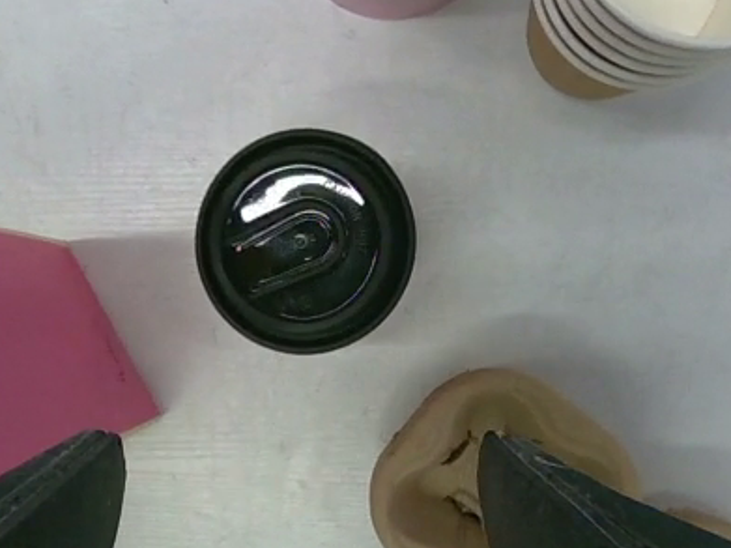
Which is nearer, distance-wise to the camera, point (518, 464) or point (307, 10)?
point (518, 464)

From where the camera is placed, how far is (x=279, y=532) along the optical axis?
0.391 meters

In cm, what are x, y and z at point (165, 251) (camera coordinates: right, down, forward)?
(-10.7, -1.2, 38.8)

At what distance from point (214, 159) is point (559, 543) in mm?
319

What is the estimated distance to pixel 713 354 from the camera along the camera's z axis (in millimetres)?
380

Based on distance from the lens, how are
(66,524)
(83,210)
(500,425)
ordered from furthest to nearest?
(83,210), (500,425), (66,524)

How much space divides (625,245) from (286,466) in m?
0.208

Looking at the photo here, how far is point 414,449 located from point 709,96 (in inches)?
8.84

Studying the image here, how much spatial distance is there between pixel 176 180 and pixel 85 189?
5.1cm

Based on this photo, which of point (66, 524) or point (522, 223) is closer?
point (66, 524)

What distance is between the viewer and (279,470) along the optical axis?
39.0 cm

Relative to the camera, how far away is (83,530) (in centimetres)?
11.6

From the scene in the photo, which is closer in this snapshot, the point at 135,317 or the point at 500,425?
the point at 500,425

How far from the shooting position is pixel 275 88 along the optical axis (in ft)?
1.258

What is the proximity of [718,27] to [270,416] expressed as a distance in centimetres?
26.7

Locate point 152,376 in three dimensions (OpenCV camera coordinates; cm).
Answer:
(-11.6, 5.6, 39.0)

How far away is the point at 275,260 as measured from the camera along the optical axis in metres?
0.285

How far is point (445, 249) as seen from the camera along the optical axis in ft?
1.257

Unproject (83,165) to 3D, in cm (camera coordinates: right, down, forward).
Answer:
(-15.2, -5.9, 38.8)

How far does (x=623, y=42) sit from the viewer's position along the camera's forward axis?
0.822 feet

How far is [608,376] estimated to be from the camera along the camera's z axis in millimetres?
382

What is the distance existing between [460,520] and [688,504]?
0.122 meters

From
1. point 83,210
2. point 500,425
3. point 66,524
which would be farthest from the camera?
point 83,210
